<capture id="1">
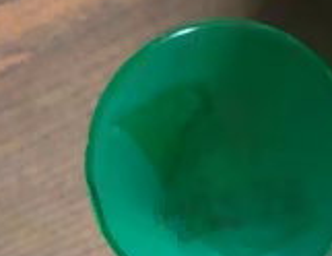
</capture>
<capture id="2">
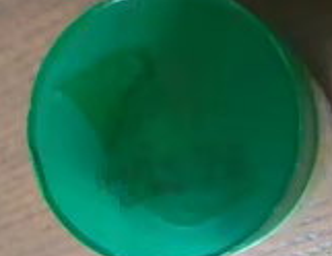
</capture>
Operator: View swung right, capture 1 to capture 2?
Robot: yes
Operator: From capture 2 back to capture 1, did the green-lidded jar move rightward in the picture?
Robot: yes
